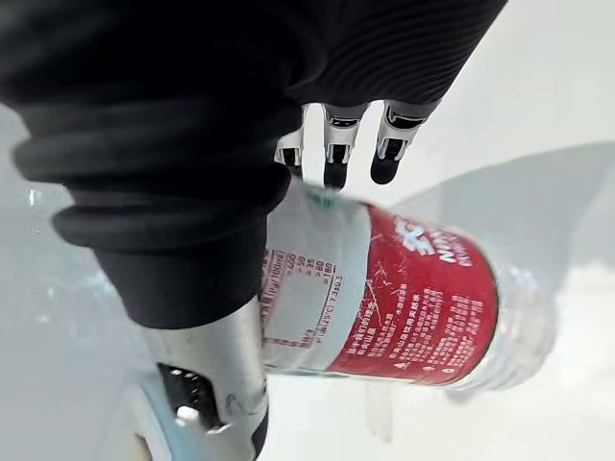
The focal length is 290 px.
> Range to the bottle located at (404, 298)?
8.3cm.
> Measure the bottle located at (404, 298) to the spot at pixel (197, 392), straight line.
5.8cm.
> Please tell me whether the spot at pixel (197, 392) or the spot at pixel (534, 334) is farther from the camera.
The spot at pixel (534, 334).
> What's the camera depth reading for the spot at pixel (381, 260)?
8.2cm.
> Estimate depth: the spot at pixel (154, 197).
4.4cm.
